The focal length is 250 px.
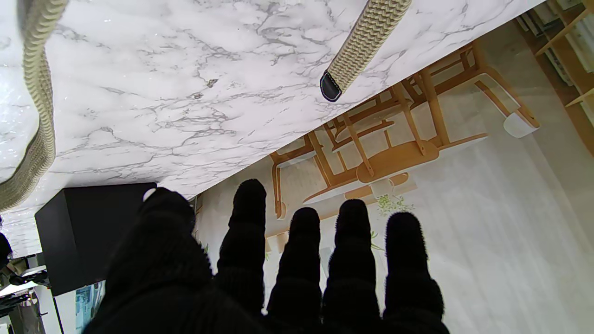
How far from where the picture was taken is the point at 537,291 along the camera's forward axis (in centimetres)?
44.9

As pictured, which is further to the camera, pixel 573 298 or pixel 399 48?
pixel 573 298

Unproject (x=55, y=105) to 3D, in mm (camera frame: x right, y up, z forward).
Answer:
(-190, 58, 201)

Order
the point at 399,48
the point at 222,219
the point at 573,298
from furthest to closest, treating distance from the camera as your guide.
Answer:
the point at 222,219 > the point at 573,298 > the point at 399,48

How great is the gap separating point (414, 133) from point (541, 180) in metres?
0.24

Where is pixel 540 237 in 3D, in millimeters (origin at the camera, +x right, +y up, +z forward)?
(454, -109, 454)

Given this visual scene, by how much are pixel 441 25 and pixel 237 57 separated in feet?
0.76

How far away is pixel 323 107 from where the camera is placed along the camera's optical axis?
0.41 metres

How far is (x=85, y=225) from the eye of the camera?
37.6 centimetres

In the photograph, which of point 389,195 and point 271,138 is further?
point 389,195

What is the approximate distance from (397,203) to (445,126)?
19.2cm

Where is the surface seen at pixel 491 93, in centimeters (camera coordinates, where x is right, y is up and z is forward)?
(40.6, 17.0, 50.9)

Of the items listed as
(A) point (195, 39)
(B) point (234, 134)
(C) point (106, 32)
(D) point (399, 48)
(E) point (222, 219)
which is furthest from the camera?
(E) point (222, 219)

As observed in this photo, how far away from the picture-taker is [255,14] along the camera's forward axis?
7.15 inches

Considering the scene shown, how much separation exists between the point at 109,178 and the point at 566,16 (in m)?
0.86

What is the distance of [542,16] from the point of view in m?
0.48

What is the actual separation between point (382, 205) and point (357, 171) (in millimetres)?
97

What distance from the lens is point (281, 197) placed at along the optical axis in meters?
0.70

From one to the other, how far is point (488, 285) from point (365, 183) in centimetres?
30.3

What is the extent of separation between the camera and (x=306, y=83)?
310mm

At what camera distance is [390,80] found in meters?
0.38

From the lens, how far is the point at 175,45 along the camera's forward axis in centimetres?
18.5

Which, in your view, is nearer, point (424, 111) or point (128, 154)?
point (128, 154)
